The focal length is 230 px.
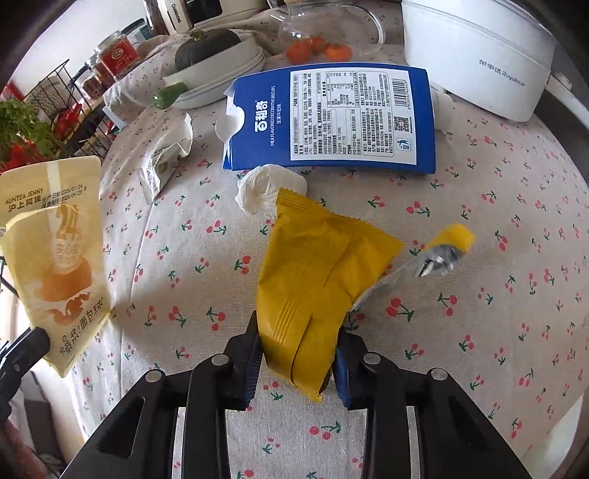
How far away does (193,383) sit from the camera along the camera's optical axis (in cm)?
6.3

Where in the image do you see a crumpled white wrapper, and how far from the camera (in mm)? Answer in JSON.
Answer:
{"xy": [166, 155], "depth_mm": 183}

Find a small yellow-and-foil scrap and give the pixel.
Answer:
(442, 247)

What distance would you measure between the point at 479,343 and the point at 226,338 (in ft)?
0.55

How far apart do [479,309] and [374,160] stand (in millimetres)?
125

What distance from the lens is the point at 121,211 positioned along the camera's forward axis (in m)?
0.21

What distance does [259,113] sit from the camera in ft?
0.49

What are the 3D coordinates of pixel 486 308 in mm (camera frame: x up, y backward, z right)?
(-33, -109, 127)

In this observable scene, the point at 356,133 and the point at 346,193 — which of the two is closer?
the point at 356,133

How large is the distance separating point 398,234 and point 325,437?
0.14 m

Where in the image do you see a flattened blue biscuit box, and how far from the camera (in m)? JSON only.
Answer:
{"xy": [331, 118], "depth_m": 0.138}

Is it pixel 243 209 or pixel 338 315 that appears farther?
pixel 243 209

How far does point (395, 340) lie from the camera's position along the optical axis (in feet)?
0.39

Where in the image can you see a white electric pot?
(479, 63)

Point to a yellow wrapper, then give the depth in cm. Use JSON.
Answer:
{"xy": [313, 273], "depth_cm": 10.0}

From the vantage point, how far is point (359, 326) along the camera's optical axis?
0.410 feet

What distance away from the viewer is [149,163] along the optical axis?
191 millimetres

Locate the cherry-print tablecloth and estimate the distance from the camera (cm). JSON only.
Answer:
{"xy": [479, 332], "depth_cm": 10.5}

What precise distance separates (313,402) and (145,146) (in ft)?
1.22

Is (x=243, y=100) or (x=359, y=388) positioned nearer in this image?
(x=359, y=388)

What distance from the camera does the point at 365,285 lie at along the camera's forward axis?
0.345 feet

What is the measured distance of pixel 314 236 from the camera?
0.11m

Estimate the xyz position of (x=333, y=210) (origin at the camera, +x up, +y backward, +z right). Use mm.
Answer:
(35, -156, 26)
